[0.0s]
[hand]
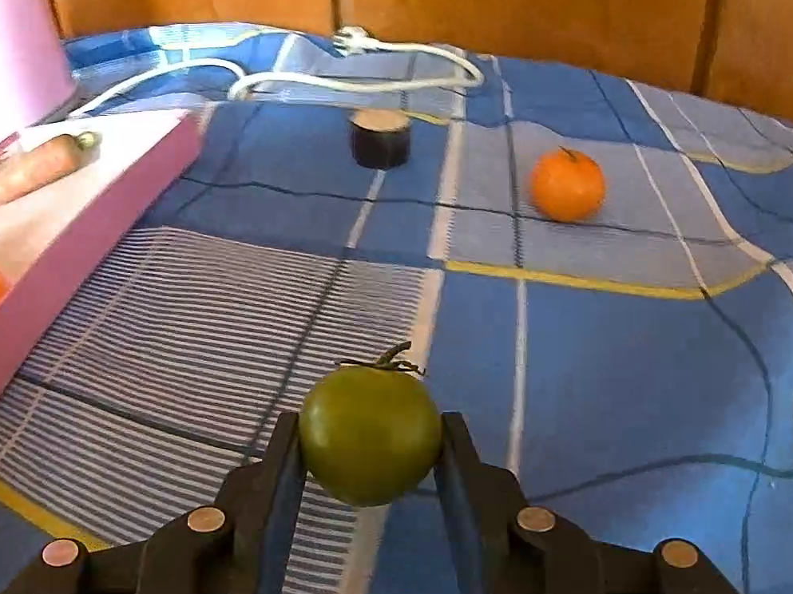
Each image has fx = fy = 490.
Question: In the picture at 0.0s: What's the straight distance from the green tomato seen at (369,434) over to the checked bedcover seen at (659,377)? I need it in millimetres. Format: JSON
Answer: {"estimate_mm": 127}

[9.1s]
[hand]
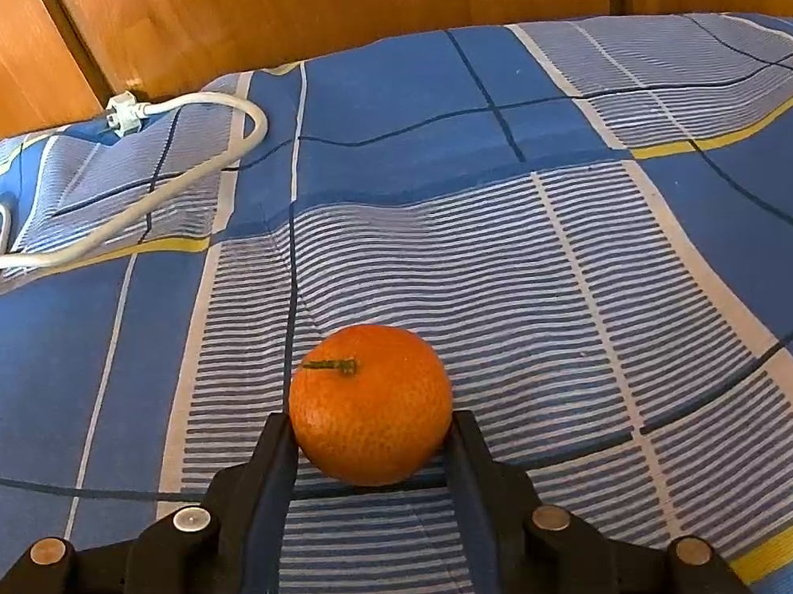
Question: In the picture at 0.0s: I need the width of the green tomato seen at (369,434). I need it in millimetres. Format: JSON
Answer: {"estimate_mm": 33}

